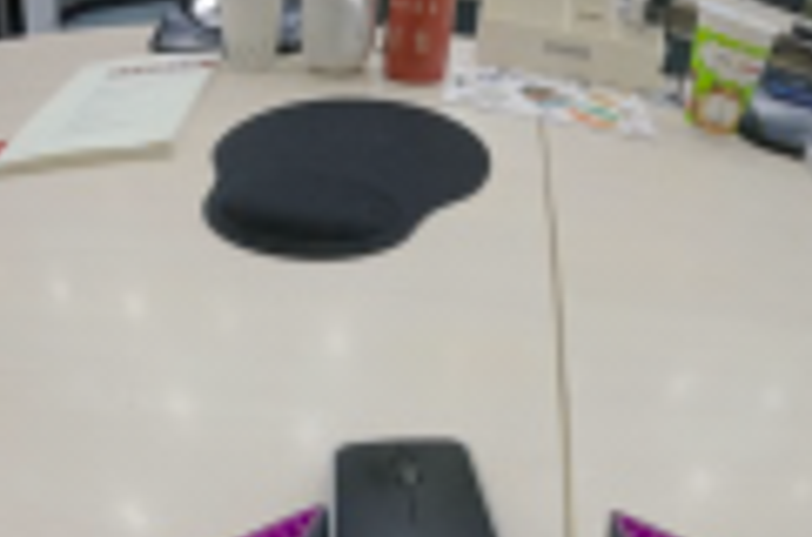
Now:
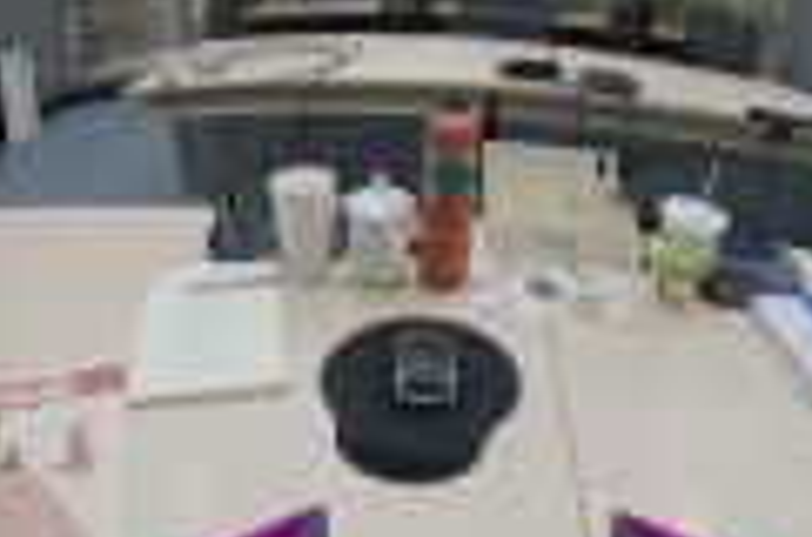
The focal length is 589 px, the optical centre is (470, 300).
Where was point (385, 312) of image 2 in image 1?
[329, 91]
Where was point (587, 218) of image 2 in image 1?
[604, 30]
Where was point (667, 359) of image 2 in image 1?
[701, 180]
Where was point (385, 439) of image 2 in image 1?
[277, 201]
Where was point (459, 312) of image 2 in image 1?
[426, 99]
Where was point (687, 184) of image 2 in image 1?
hidden
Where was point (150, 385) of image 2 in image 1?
[20, 152]
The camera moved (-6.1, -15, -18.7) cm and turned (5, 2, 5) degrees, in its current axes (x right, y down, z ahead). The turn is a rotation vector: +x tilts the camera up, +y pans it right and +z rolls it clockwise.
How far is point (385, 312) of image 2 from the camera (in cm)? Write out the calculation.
Same point in image 1: (329, 91)
Lens distortion: too large to triangulate
Estimated depth ≈ 72.0 cm
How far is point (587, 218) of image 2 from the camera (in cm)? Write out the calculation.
Same point in image 1: (604, 30)
Lens distortion: too large to triangulate
Estimated depth ≈ 85.2 cm
